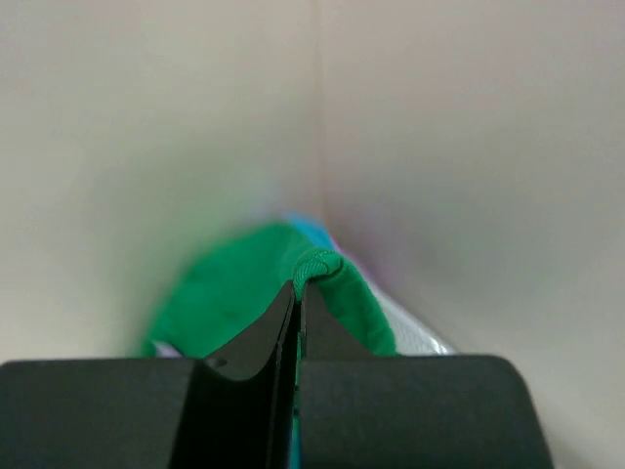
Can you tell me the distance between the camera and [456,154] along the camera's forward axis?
0.376 m

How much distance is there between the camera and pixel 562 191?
310 mm

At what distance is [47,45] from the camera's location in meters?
0.301

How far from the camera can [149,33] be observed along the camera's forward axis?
34.0 cm

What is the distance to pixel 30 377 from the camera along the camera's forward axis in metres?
0.033

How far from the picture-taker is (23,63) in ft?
0.981

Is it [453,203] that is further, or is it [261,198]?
[261,198]

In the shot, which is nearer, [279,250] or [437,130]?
[437,130]

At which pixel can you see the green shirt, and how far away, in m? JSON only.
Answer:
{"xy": [234, 293], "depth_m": 0.538}

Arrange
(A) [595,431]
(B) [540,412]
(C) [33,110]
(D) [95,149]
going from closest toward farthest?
1. (C) [33,110]
2. (D) [95,149]
3. (A) [595,431]
4. (B) [540,412]

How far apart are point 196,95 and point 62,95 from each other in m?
0.124

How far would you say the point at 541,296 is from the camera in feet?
1.266

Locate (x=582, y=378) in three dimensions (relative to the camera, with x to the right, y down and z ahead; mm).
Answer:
(283, 148, 400)

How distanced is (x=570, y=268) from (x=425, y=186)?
0.541ft

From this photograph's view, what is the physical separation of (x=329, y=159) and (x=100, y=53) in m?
0.316

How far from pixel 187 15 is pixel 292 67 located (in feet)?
0.452

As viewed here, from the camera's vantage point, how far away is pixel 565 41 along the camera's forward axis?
25.3 centimetres

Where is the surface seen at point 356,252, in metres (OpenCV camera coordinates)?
(0.072, 0.025, 0.650)
